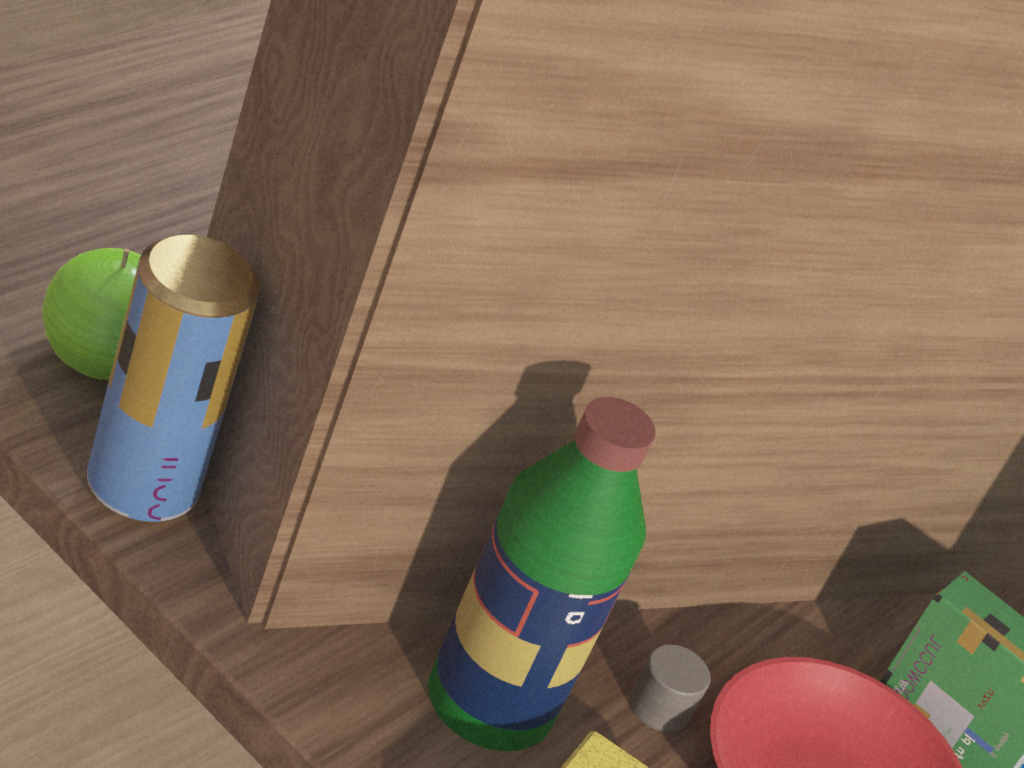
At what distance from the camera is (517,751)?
89.9cm

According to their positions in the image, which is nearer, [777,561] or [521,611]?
[521,611]

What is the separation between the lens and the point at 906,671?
0.967 meters

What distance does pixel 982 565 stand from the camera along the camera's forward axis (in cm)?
106.7

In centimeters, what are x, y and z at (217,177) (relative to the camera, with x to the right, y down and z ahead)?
(-16.7, -11.7, 115.1)

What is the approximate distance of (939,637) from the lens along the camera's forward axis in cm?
94.8

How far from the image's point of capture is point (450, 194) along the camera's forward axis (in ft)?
2.500

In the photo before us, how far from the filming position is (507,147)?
75.5 centimetres

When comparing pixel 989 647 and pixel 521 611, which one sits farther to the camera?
pixel 989 647

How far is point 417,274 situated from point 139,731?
4.190 feet

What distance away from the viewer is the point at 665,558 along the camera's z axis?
3.181 ft

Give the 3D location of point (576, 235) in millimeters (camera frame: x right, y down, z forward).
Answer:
(25, -59, 799)

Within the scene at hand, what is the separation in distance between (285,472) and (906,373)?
28.9 cm

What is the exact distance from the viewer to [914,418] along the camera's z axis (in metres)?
0.957

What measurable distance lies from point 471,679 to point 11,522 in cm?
133.4

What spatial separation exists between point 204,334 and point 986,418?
379 millimetres

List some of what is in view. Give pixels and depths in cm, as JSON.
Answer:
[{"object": "can", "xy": [171, 377], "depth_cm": 87.1}, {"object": "bottle", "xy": [545, 583], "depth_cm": 83.0}]

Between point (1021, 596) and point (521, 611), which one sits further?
point (1021, 596)
